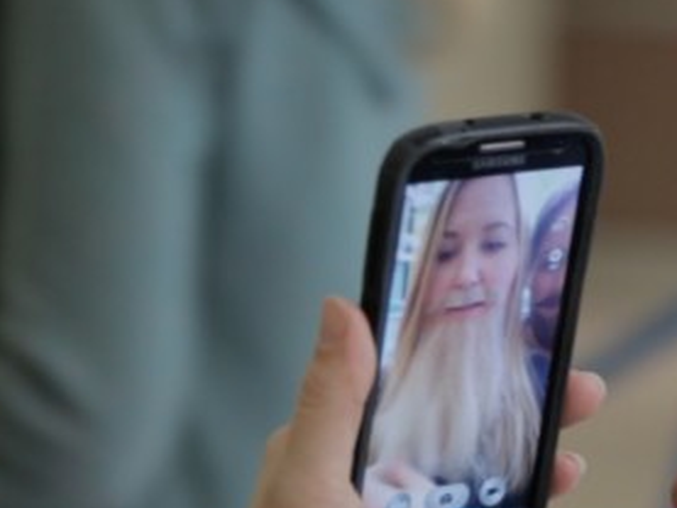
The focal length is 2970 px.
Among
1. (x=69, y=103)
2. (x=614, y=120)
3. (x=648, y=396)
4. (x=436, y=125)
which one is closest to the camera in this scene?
(x=436, y=125)

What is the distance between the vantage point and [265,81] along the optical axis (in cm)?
178

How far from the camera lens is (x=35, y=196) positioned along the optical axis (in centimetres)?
170

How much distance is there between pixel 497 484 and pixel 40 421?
0.66m

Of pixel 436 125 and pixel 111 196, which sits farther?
pixel 111 196

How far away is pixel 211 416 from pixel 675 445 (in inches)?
88.2

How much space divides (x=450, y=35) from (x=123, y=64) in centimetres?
37

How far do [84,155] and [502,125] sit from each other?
65cm

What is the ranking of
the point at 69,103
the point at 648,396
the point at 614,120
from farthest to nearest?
the point at 614,120, the point at 648,396, the point at 69,103

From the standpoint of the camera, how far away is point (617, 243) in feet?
29.4

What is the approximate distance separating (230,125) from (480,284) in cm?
69

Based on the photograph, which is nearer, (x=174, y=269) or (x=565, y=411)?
(x=565, y=411)

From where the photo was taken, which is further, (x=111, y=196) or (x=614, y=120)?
(x=614, y=120)

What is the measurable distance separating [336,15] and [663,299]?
5904 millimetres

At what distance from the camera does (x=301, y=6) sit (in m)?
1.82

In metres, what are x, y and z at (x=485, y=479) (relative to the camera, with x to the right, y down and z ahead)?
(0.06, 0.09, 1.12)

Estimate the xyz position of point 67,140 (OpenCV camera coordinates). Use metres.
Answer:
(-0.15, -0.06, 1.70)

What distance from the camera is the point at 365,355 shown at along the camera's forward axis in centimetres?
104

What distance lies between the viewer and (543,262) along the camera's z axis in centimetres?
111

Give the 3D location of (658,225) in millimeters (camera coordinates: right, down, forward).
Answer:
(969, -85, 8987)

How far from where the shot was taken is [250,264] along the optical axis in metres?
1.80

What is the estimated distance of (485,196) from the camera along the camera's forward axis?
1.09 meters

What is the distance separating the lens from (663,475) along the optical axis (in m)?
4.13
